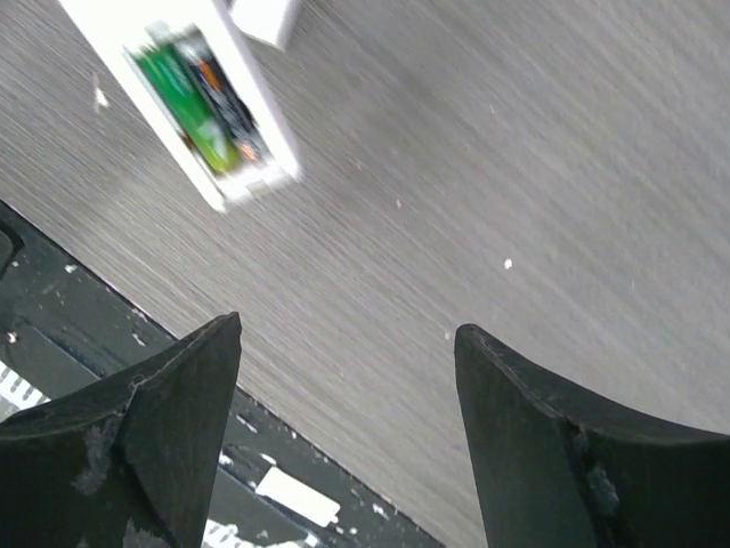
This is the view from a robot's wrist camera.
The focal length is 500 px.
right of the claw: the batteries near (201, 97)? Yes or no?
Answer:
no
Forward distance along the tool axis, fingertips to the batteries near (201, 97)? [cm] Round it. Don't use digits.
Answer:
five centimetres
